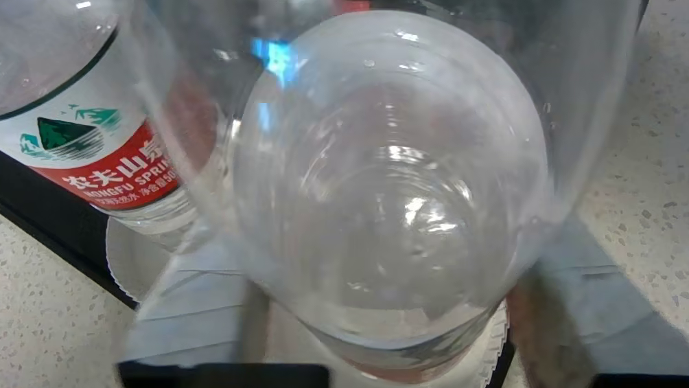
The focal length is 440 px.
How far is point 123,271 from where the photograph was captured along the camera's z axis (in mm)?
208

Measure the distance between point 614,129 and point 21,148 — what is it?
0.227 meters

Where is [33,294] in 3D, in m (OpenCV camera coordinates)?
(-0.164, 0.053, 0.235)

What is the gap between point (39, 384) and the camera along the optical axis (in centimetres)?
21.2

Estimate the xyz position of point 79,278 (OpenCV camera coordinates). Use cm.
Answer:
(-13.8, 4.4, 23.2)

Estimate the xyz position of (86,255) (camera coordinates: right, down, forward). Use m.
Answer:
(-0.135, 0.032, 0.232)

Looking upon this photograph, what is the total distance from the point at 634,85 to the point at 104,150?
0.734ft

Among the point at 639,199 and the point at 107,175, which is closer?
the point at 107,175

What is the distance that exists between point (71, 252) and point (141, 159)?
0.400 feet

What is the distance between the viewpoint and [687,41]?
20.7 centimetres

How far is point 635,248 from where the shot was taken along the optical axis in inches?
6.92

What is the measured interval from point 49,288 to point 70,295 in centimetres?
1.5

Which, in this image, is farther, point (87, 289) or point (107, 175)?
point (87, 289)

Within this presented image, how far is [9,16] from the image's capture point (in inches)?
4.01

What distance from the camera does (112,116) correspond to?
0.129 meters

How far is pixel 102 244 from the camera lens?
9.12 inches

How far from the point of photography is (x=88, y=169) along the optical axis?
0.138m

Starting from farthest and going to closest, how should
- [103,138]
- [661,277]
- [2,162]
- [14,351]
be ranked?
[2,162], [14,351], [661,277], [103,138]

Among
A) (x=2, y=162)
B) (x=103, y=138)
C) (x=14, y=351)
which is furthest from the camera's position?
(x=2, y=162)

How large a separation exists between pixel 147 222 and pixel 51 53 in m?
0.083

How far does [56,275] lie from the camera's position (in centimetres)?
23.6

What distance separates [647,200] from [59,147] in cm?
21.5
